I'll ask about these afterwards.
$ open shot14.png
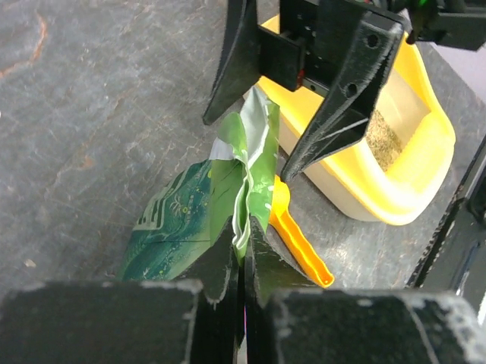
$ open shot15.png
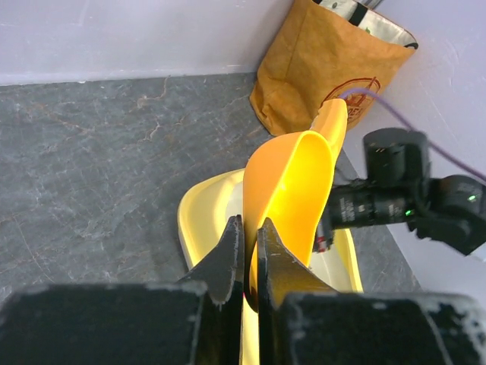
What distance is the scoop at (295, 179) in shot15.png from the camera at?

about 7.7 inches

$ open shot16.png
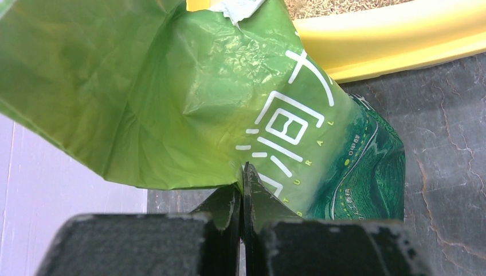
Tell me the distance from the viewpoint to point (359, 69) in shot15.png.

about 25.5 inches

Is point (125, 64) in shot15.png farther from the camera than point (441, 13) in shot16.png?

yes

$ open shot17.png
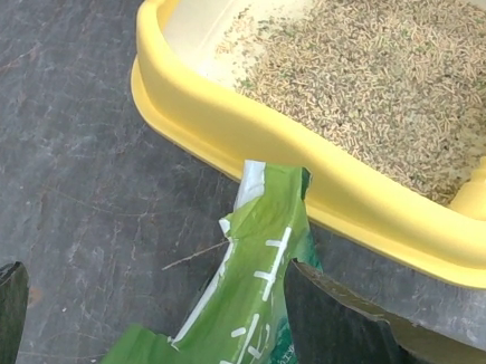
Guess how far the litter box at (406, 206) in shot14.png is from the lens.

about 17.4 inches

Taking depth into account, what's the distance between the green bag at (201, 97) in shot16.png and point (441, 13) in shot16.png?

about 6.9 inches

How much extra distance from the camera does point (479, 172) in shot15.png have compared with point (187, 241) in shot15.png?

about 9.0 inches

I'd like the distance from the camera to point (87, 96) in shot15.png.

about 22.8 inches

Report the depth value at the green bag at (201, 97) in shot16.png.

about 5.4 inches

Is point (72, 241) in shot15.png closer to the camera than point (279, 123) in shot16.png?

no

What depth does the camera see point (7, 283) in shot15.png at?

about 16.5 inches

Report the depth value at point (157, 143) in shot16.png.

about 5.2 inches

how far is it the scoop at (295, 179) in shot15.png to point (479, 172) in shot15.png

about 27.6 inches

